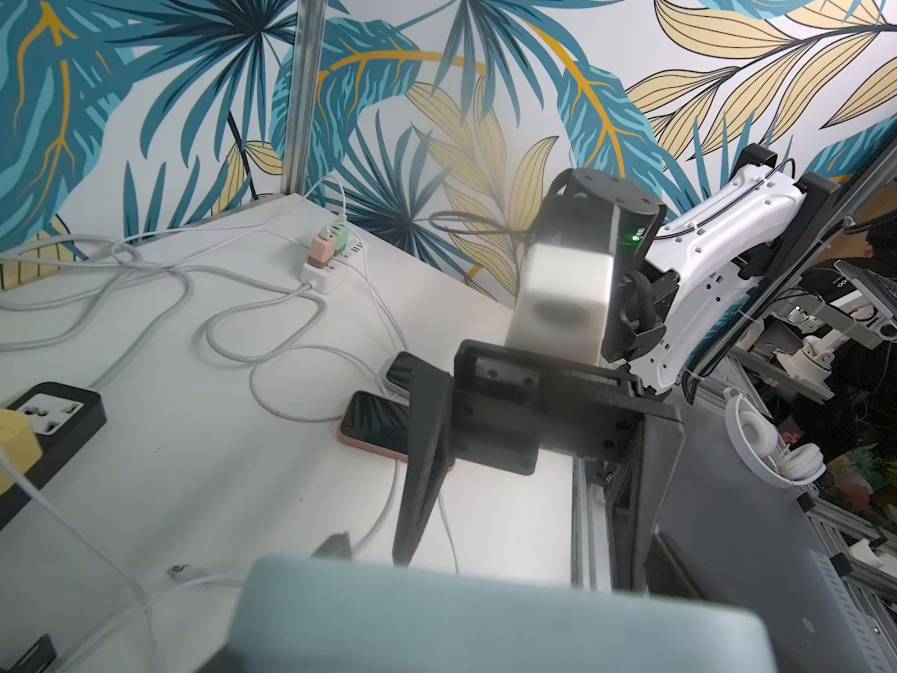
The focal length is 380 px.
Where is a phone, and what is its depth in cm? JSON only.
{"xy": [373, 428], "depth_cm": 46.9}
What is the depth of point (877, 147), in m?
0.66
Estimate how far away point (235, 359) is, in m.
0.45
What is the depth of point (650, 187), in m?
0.75
